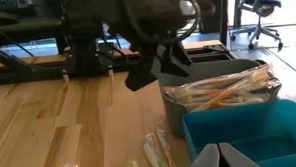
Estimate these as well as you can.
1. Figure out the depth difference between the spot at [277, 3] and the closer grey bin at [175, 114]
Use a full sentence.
How much farther the spot at [277, 3] is than the grey bin at [175, 114] from the camera: 99.2 inches.
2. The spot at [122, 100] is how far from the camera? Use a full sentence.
Judging by eye, the spot at [122, 100] is 22.8 inches from the camera.
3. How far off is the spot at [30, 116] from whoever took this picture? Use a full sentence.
In this image, the depth of the spot at [30, 116] is roughly 21.9 inches.
